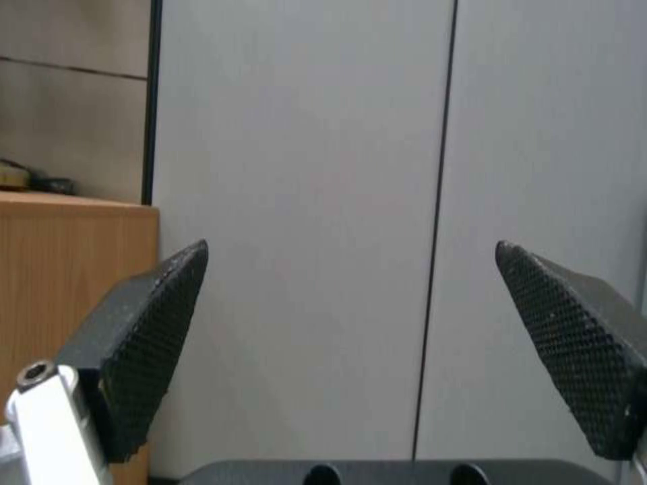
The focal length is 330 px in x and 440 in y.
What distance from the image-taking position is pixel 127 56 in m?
0.60

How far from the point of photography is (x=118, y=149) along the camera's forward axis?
61.0 cm

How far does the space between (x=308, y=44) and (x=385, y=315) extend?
0.40 m

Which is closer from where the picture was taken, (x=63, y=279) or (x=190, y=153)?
(x=63, y=279)

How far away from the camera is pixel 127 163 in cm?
61.2

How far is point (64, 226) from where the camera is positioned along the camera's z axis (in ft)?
1.33

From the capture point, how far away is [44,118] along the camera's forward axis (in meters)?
0.61

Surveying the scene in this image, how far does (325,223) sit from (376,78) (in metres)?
0.22

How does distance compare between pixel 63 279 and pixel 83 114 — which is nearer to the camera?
pixel 63 279

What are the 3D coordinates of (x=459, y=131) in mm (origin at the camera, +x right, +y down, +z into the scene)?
(250, -146, 595)

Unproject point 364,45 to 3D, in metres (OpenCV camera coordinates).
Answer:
(0.077, -0.261, 0.590)

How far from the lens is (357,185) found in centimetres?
61.1

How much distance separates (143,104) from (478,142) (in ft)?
2.02

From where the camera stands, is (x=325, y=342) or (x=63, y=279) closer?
(x=63, y=279)

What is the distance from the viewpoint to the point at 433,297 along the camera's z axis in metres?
0.62

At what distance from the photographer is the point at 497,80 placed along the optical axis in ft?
1.92

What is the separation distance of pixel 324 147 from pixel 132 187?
36.4 cm

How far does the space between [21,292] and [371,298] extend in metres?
0.50

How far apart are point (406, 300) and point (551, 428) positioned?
1.131ft

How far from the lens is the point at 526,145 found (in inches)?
23.27

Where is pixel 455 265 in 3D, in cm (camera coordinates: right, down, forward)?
(25.0, 3.7, 61.6)
